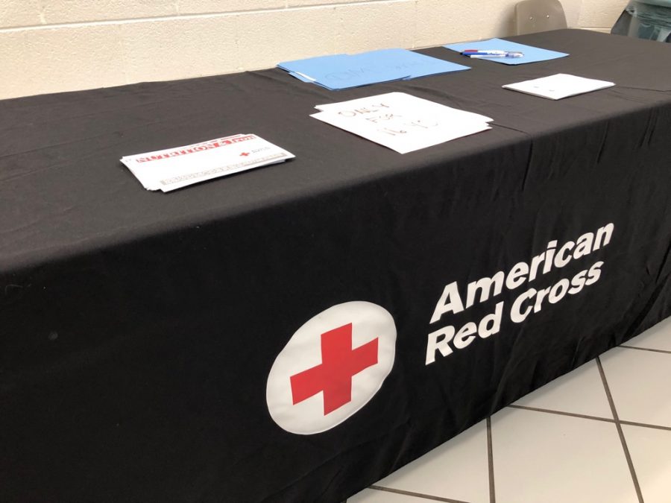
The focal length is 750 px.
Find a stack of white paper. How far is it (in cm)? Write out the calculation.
Position in the image: (402, 121)
Edge pixels: (312, 115), (490, 128)
Span in the image = √((490 - 312)² + (128 - 115)²) = 178 px
Physical span ≈ 30.0 cm
Distance = focal length · physical span / span in the image = 750 · 30.0 / 178 = 126.4 cm
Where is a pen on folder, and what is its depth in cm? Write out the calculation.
Position in the image: (491, 54)
Edge pixels: (461, 53), (523, 54)
Span in the image = √((523 - 461)² + (54 - 53)²) = 62 px
Physical span ≈ 14.0 cm
Distance = focal length · physical span / span in the image = 750 · 14.0 / 62 = 169.4 cm
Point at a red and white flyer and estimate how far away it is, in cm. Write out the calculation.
Position in the image: (203, 160)
Edge pixels: (133, 172), (292, 154)
Span in the image = √((292 - 133)² + (172 - 154)²) = 160 px
Physical span ≈ 23.6 cm
Distance = focal length · physical span / span in the image = 750 · 23.6 / 160 = 110.6 cm
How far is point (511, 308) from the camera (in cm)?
138.0
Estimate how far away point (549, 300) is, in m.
1.45
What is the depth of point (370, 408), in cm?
127.5
